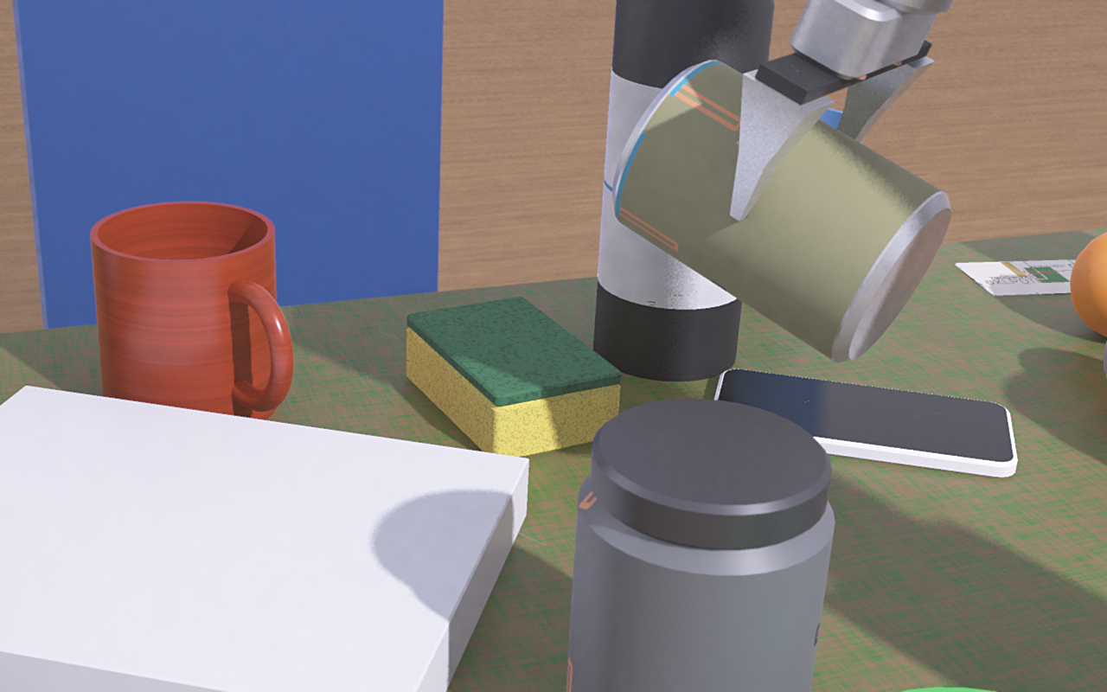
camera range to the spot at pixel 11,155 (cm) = 307.5
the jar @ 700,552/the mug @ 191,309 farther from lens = mug
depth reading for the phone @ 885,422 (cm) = 71.4
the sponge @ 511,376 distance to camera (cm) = 67.7
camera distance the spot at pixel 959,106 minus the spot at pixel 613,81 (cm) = 311.3
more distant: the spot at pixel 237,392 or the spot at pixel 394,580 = spot at pixel 237,392
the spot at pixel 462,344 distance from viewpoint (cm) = 70.7
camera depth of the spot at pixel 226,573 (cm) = 53.1
